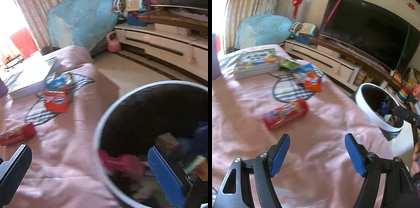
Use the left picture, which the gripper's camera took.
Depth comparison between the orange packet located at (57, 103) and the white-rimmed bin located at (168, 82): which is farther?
the orange packet
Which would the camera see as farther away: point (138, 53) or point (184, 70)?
point (138, 53)
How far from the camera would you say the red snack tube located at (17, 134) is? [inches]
9.4in
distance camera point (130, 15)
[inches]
46.6in
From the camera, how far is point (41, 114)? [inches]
11.6in
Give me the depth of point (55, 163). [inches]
7.5in
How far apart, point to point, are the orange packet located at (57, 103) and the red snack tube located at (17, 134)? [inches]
4.0in
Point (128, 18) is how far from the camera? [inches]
48.6in
